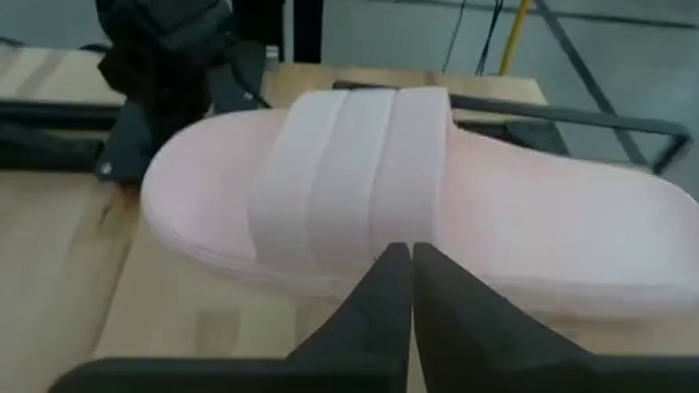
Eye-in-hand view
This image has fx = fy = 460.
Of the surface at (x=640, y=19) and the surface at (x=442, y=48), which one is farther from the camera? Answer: That's the surface at (x=640, y=19).
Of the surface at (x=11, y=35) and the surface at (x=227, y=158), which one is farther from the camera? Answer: That's the surface at (x=11, y=35).
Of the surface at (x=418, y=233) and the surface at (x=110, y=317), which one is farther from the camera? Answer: That's the surface at (x=110, y=317).
